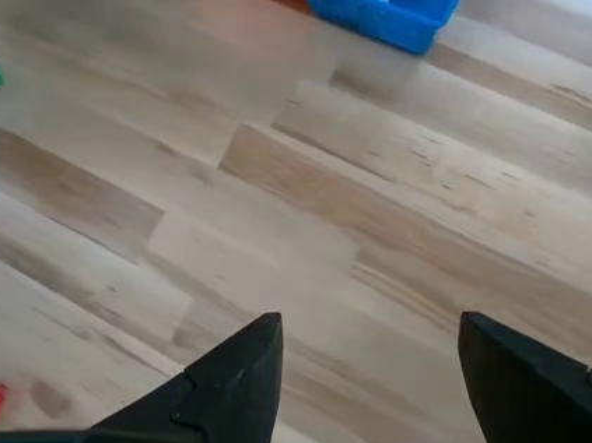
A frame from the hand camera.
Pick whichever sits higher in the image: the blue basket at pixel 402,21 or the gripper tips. the blue basket at pixel 402,21
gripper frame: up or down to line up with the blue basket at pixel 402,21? up
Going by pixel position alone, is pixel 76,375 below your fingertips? yes
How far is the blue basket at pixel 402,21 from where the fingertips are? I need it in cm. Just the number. 23.5
